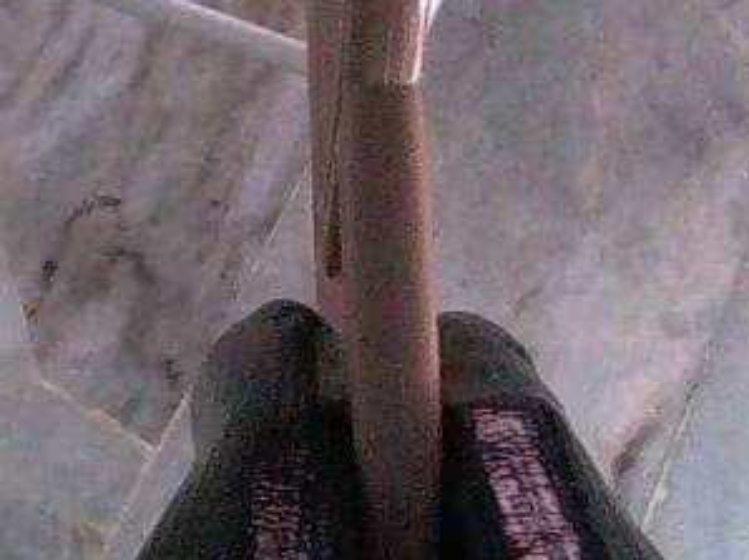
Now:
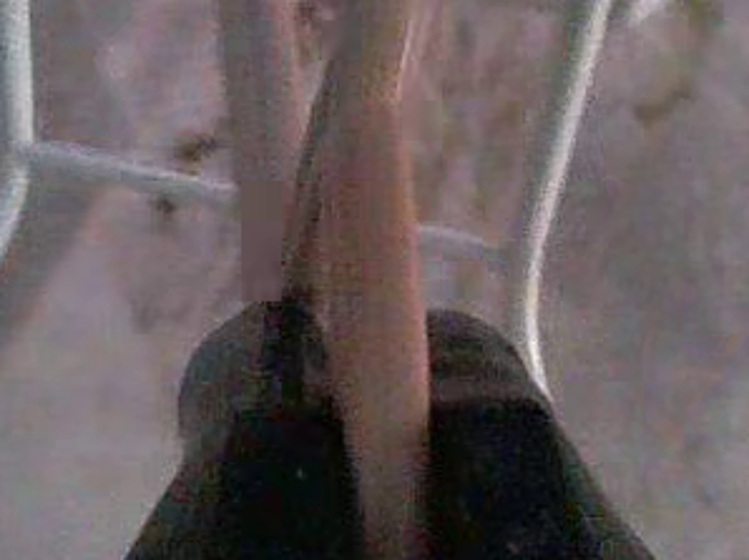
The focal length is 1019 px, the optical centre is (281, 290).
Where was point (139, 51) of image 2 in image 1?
out of view
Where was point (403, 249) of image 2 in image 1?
moved
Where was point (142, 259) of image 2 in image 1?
out of view
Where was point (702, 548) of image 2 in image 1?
hidden
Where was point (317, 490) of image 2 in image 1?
on the gripper
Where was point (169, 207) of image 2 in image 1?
out of view
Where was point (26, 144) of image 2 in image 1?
out of view
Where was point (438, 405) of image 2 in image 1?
on the gripper
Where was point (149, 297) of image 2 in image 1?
out of view
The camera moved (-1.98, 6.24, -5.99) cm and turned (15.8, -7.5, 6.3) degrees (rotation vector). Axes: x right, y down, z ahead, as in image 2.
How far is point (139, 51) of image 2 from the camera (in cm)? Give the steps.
Match in image 1: out of view, so can't triangulate
Estimated depth ≈ 89.7 cm
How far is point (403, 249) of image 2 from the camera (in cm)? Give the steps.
Match in image 1: it moved, so can't triangulate
Estimated depth ≈ 7.2 cm
